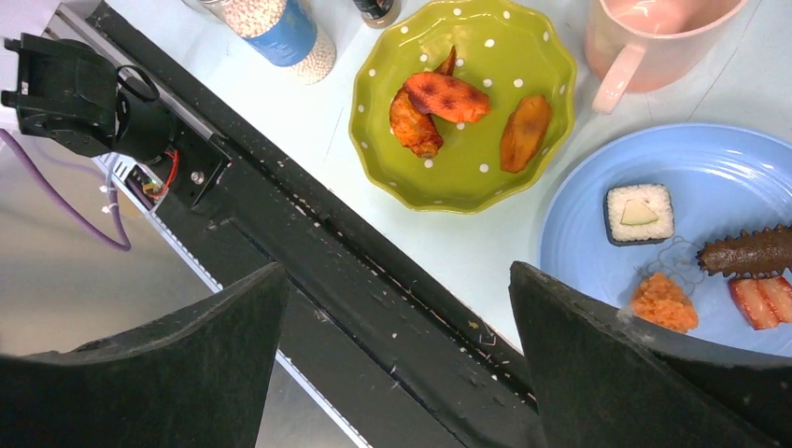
Toward the pink cup at 650,36: must the bead-filled jar at 273,23 shift left or right in the frame?
Right
The direction from the bead-filled jar at 273,23 to the blue plate at 721,165 in the image: down or up?
Down
In the camera image, is the blue plate at 721,165 up or down from the pink cup at 650,36?
Down
I'm trying to figure out the layout here. Is the bead-filled jar at 273,23 on the left or the right of the blue plate at 721,165 in the photo?
Left
